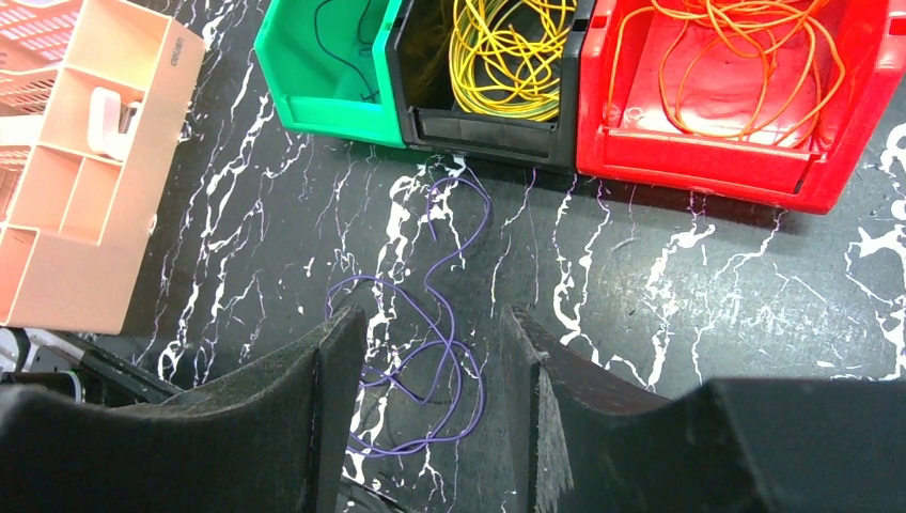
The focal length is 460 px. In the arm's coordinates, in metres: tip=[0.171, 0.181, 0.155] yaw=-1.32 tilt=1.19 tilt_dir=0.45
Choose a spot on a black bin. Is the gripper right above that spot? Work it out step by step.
Black bin: pixel (448, 130)
Spot straight below the gripper: (546, 350)
Gap right in the image ≈ -0.045 m
Gap up in the image ≈ 0.136 m
Image right, in the arm's axes = (cos(yaw), sin(yaw)) = (cos(-1.32), sin(-1.32)) = (0.248, -0.969)
Image up, in the arm's axes = (-sin(yaw), cos(yaw)) = (0.969, 0.248)
Move = gap right × image right + gap up × image up = -0.045 × (0.248, -0.969) + 0.136 × (0.969, 0.248) = (0.121, 0.077) m
Target = tip + move = (0.171, 0.181) + (0.121, 0.077) = (0.292, 0.258) m
Length of the move = √(0.121² + 0.077²) = 0.143 m
Lined up (within 0.02 m)? 0.143 ≥ 0.02, so no
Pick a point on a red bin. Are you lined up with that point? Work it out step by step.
Red bin: pixel (637, 149)
Spot straight below the gripper: (546, 350)
Gap right in the image ≈ 0.065 m
Gap up in the image ≈ 0.096 m
Image right, in the arm's axes = (cos(yaw), sin(yaw)) = (cos(-1.32), sin(-1.32)) = (0.248, -0.969)
Image up, in the arm's axes = (-sin(yaw), cos(yaw)) = (0.969, 0.248)
Move = gap right × image right + gap up × image up = 0.065 × (0.248, -0.969) + 0.096 × (0.969, 0.248) = (0.109, -0.039) m
Target = tip + move = (0.171, 0.181) + (0.109, -0.039) = (0.280, 0.142) m
Length of the move = √(0.109² + (-0.039)²) = 0.116 m
Lined up (within 0.02 m)? 0.116 ≥ 0.02, so no
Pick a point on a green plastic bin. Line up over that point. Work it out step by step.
Green plastic bin: pixel (328, 104)
Spot straight below the gripper: (546, 350)
Gap right in the image ≈ -0.137 m
Gap up in the image ≈ 0.179 m
Image right, in the arm's axes = (cos(yaw), sin(yaw)) = (cos(-1.32), sin(-1.32)) = (0.248, -0.969)
Image up, in the arm's axes = (-sin(yaw), cos(yaw)) = (0.969, 0.248)
Move = gap right × image right + gap up × image up = -0.137 × (0.248, -0.969) + 0.179 × (0.969, 0.248) = (0.139, 0.177) m
Target = tip + move = (0.171, 0.181) + (0.139, 0.177) = (0.310, 0.358) m
Length of the move = √(0.139² + 0.177²) = 0.225 m
Lined up before the move (within 0.02 m)? 0.225 ≥ 0.02, so no
